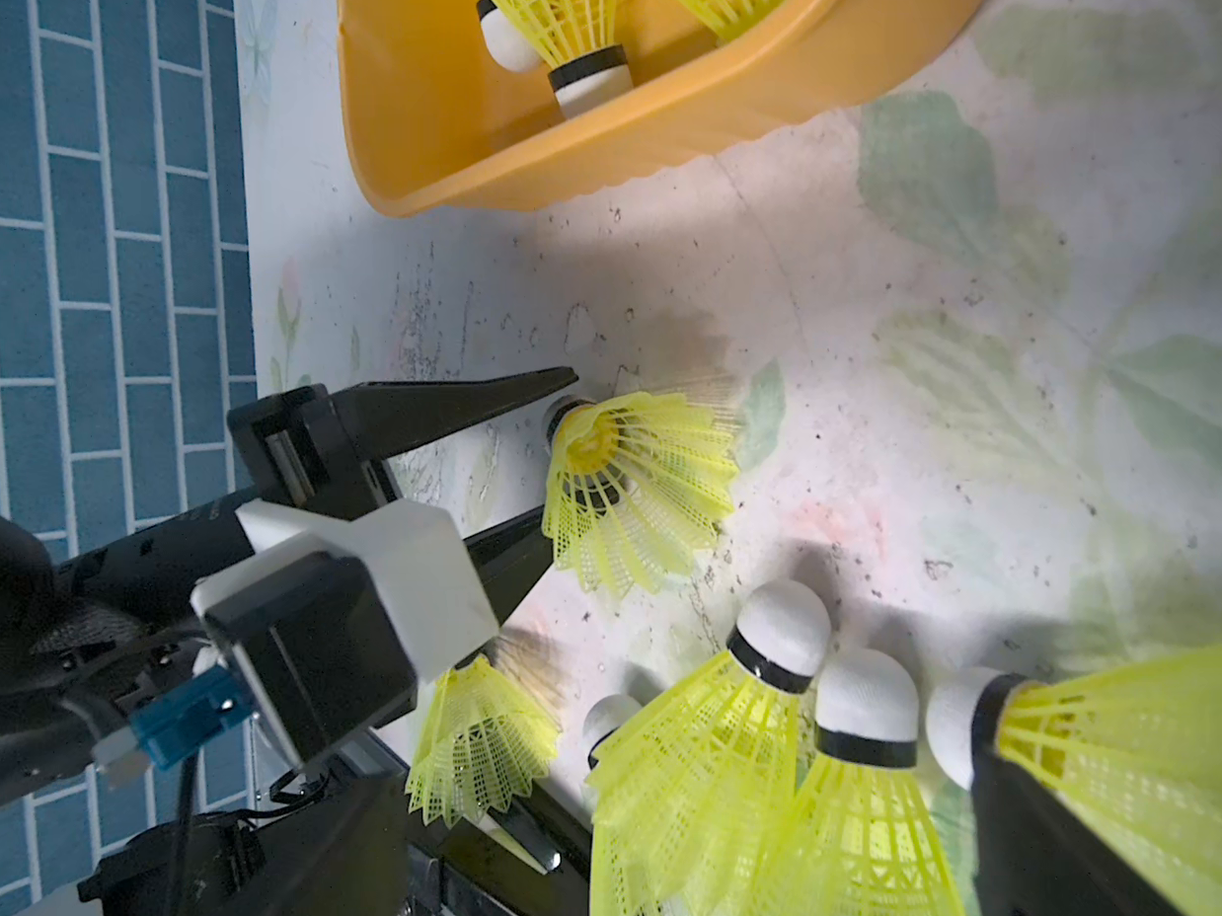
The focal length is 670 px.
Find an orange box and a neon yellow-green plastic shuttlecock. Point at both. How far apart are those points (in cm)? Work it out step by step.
Orange box: at (459, 132), depth ~ 29.1 cm
Neon yellow-green plastic shuttlecock: at (486, 749), depth ~ 30.1 cm
Gap in the image plane ~ 25.6 cm
Depth gap = 30.1 - 29.1 = 1.0 cm
Straight-line distance = sqrt(gap in the image plane**2 + depth gap**2) = sqrt(25.6**2 + 1.0**2) = 25.6 cm
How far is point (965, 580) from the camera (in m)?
0.170
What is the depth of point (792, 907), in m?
0.165
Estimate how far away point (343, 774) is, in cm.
46.3
